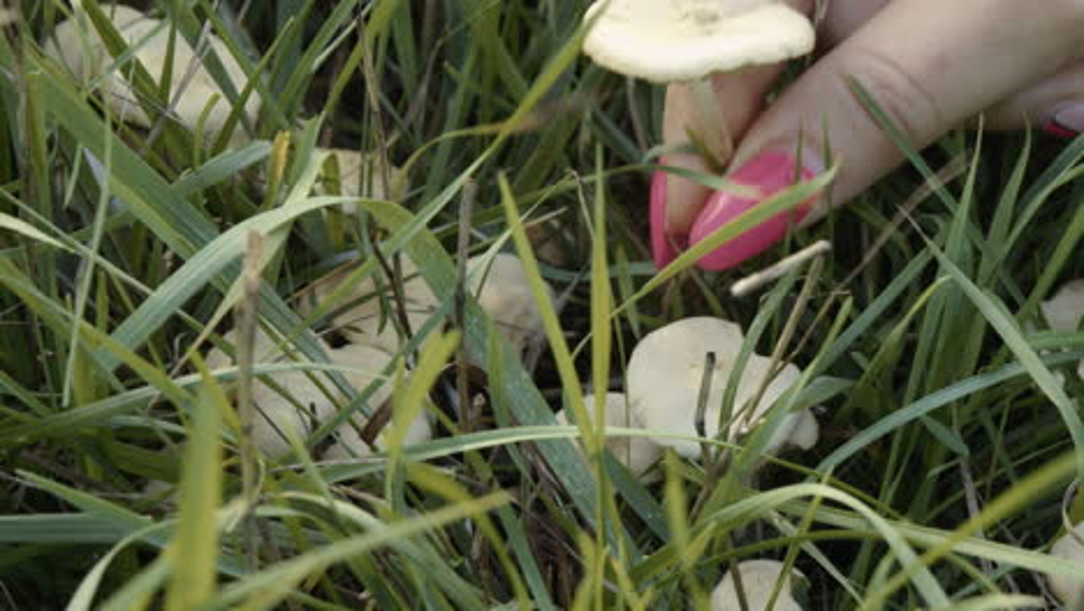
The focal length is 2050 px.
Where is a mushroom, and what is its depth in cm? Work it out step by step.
Location: (684, 376)
Edge pixels: (631, 359), (816, 424)
Size in pixels = sqrt((816 - 631)^2 + (424 - 359)^2) = 196 px
True size: about 3.2 cm
Depth = focal length * true size / size in pixels = 2050 * 3.2 / 196 = 33.5 cm
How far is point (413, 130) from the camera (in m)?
0.410
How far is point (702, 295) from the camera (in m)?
0.374
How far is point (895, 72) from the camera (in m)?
0.343
